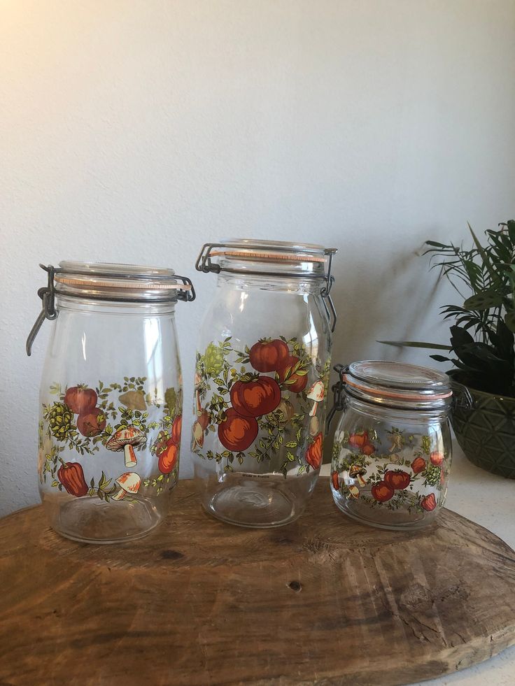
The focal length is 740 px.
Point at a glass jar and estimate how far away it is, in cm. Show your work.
Location: (263, 380)
Edges: (250, 524), (273, 241)
Apparent size = √((273 - 250)² + (524 - 241)²) = 284 px
True size ≈ 24.5 cm
Depth = focal length · true size / apparent size = 740 · 24.5 / 284 = 63.8 cm
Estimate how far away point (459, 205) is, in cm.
93.5
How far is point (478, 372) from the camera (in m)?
0.846
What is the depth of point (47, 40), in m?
0.620
